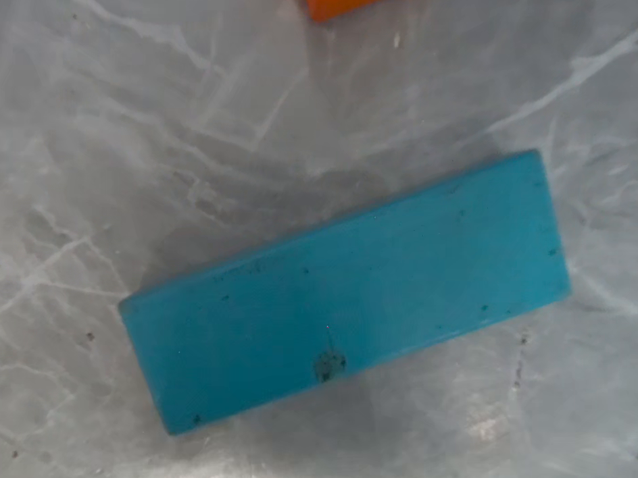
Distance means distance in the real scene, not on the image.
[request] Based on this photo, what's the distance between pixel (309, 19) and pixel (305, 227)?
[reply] 42 mm
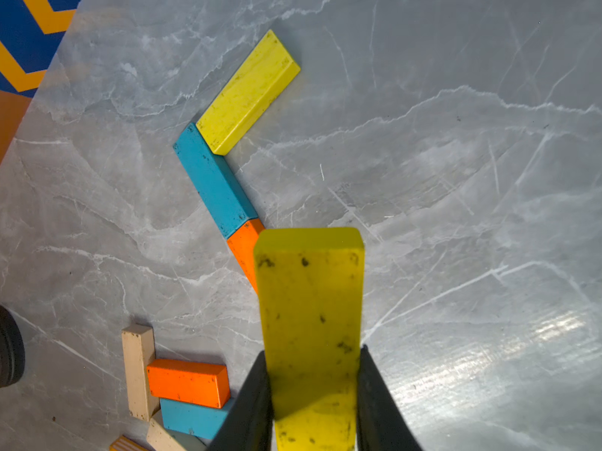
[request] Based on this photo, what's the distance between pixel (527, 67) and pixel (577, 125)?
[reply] 39 mm
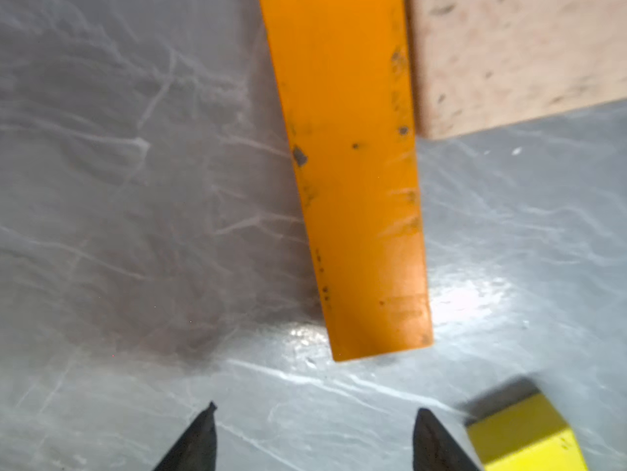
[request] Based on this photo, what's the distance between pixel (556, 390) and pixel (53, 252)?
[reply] 167 mm
